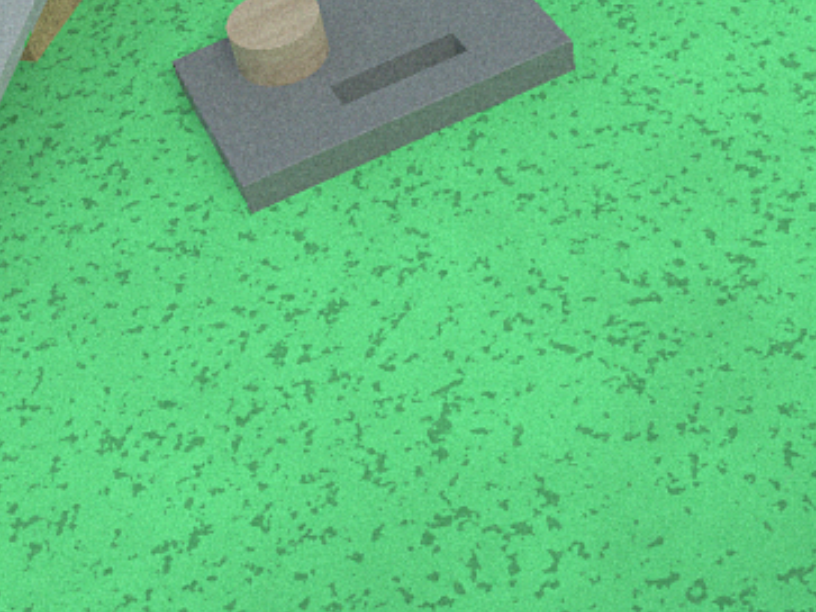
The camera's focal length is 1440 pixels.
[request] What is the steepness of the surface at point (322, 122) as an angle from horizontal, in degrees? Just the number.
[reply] 0
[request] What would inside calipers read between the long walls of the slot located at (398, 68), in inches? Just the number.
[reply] 0.5
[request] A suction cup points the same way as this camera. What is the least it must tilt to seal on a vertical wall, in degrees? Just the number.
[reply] 49
